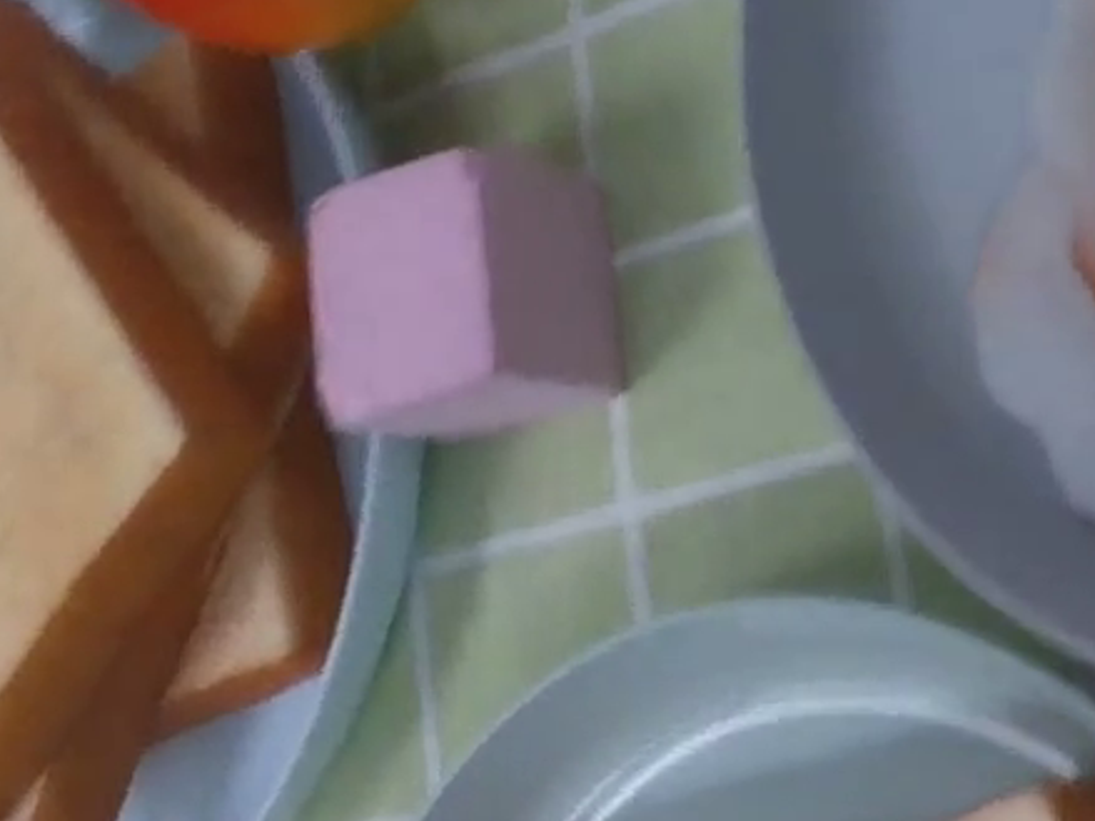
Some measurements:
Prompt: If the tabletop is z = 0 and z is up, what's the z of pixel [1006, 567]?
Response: 2 cm

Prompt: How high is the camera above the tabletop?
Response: 27 cm

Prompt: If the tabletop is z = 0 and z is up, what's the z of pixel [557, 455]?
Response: 0 cm

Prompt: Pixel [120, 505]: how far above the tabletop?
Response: 5 cm

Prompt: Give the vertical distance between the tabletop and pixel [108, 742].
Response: 3 cm

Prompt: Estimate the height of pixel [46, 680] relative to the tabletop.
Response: 5 cm

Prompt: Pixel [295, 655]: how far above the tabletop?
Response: 2 cm

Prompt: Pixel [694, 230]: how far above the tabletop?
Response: 0 cm

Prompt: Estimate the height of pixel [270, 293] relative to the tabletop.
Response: 3 cm

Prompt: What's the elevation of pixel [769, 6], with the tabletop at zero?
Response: 2 cm

